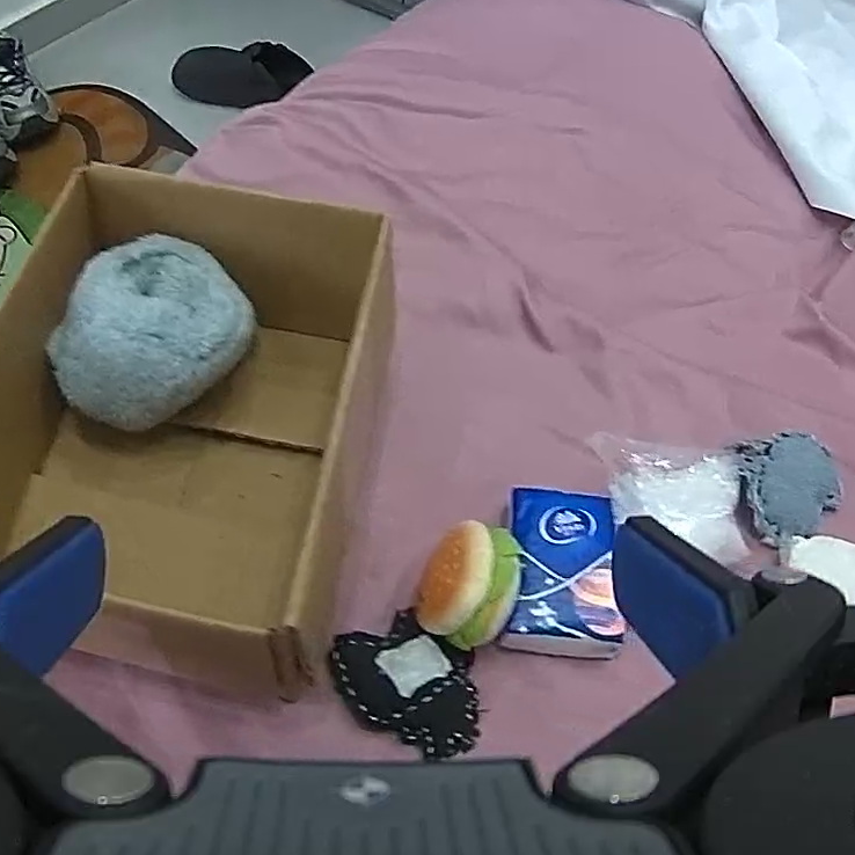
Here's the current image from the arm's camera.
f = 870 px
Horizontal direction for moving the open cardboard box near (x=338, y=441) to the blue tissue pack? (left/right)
right
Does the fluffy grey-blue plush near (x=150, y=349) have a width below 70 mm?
no
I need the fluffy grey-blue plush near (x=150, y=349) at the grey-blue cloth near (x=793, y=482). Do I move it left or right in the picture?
right
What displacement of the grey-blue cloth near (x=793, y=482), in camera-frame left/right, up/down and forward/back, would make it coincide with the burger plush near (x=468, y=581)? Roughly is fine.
165 mm left, 22 mm down, 53 mm back
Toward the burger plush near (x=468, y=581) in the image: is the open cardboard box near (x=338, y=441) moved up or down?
down
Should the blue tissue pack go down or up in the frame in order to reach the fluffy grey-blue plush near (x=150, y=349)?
up
